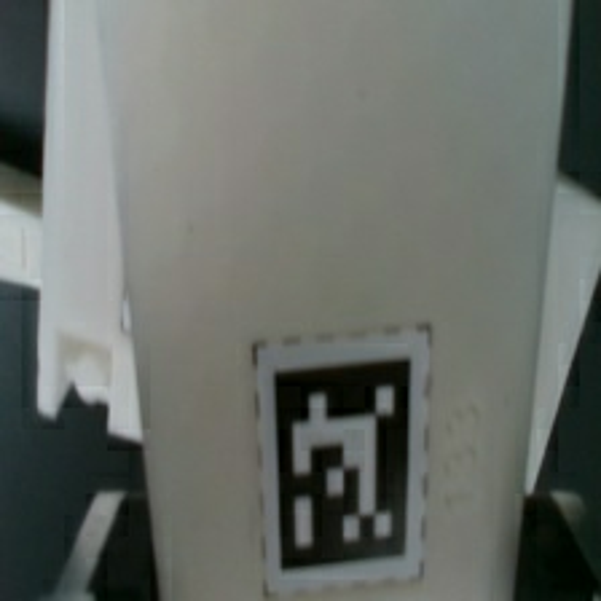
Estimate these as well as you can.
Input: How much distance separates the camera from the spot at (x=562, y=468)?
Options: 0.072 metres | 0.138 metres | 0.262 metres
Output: 0.262 metres
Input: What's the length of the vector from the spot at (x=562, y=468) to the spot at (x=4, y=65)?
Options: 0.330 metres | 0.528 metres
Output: 0.330 metres
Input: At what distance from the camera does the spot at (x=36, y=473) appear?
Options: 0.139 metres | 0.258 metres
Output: 0.258 metres
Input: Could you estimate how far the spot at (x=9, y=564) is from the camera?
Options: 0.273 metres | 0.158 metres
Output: 0.273 metres
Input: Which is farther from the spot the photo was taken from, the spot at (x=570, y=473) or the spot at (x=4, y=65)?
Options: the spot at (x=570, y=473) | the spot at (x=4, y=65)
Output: the spot at (x=570, y=473)
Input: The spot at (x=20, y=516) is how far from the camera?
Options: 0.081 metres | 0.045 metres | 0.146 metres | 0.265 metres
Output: 0.265 metres
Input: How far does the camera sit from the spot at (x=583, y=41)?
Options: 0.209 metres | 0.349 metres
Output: 0.209 metres
